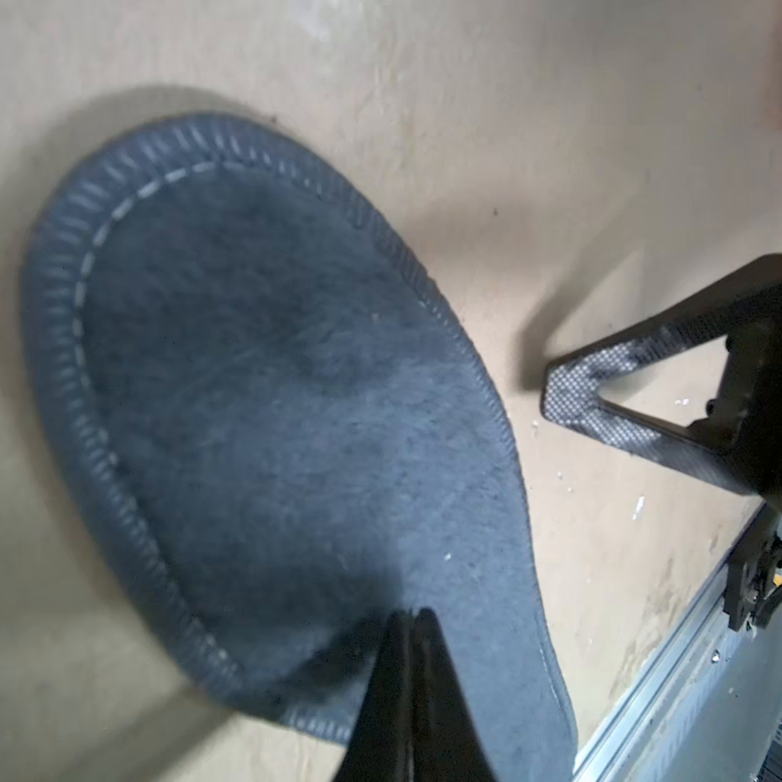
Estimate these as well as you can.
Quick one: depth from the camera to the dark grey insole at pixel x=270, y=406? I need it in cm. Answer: Maybe 7.6 centimeters.
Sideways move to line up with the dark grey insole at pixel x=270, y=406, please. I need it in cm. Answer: Maybe 2.6 centimeters to the left.
